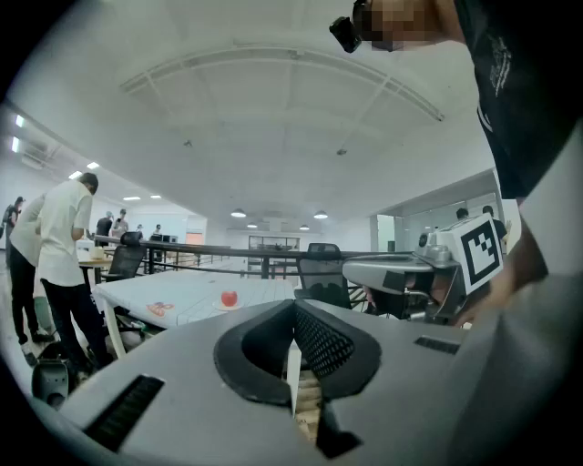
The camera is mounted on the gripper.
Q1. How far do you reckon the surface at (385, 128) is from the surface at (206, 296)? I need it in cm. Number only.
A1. 389.8

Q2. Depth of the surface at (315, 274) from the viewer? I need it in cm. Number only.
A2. 124.0

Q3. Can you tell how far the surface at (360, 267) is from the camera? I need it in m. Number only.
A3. 0.151

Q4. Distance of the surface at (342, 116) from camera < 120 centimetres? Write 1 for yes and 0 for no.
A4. 0

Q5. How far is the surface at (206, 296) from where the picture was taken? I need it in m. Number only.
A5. 0.676

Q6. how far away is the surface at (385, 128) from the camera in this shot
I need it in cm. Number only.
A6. 218.9

